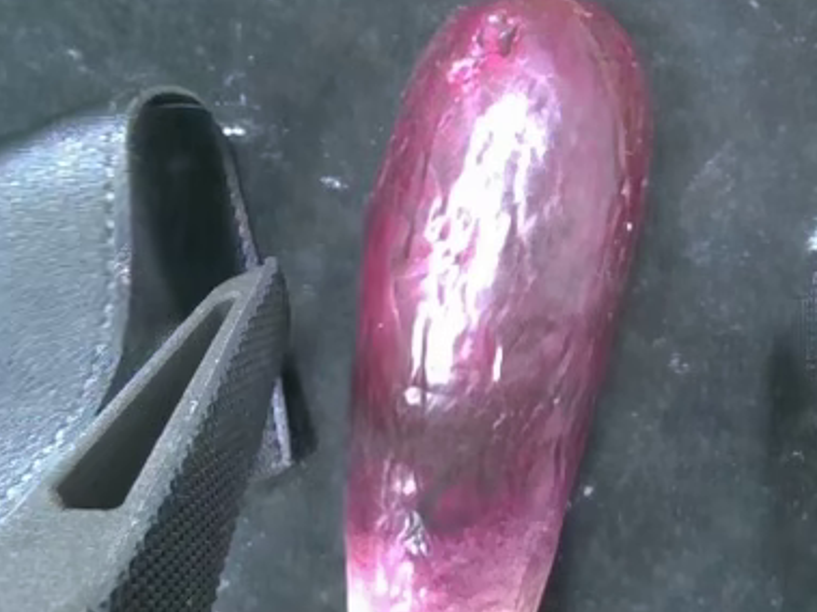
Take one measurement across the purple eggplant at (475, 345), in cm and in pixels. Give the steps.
Real size ≈ 4.1 cm
Endpoints: (358, 321), (603, 373)
Size in the image = √((603 - 358)² + (373 - 321)²) = 250 px
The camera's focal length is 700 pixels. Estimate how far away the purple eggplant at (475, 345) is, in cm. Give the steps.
Distance from the camera = focal length × real size / size in the image = 700 × 4.1 / 250 = 11.5 cm
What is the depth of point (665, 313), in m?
0.143
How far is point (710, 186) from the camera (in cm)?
14.1
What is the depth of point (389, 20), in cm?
13.6
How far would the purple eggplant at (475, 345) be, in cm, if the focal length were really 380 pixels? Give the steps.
Distance from the camera = focal length × real size / size in the image = 380 × 4.1 / 250 = 6.2 cm
